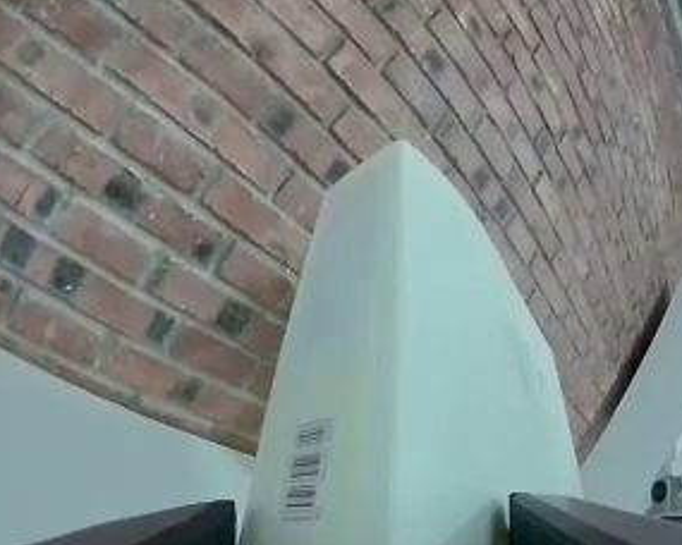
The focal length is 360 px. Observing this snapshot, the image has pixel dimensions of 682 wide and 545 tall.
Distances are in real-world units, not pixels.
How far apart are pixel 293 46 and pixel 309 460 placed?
1.573 feet

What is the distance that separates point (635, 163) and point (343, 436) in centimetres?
121.2

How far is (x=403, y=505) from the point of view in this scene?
6.4 centimetres

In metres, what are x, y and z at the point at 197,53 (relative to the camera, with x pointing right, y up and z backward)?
(-0.165, 0.251, -0.384)

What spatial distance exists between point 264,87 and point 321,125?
0.085m

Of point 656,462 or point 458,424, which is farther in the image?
point 656,462

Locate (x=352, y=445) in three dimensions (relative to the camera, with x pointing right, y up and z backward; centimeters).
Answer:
(0.2, -3.9, -7.5)

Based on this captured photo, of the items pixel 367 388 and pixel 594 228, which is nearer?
pixel 367 388

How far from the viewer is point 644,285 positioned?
1.059m

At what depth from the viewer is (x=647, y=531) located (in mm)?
41

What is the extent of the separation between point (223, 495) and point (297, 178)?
1.312ft

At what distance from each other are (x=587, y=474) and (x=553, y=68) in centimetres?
126.6

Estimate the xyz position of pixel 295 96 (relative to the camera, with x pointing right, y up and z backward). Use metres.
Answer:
(-0.059, 0.219, -0.441)

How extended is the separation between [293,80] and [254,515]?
468 mm

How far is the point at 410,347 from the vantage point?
8.9 cm

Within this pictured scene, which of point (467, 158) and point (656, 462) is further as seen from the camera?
point (656, 462)

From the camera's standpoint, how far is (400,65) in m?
0.492

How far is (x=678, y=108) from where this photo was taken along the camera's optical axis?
96.8cm

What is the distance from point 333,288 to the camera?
0.109m

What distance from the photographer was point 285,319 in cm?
49.0

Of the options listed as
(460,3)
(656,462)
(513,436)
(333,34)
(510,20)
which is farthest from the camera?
(656,462)

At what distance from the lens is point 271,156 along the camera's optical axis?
17.47 inches

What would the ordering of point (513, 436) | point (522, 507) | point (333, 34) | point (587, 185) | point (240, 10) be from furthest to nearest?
point (587, 185) > point (333, 34) > point (240, 10) > point (513, 436) > point (522, 507)
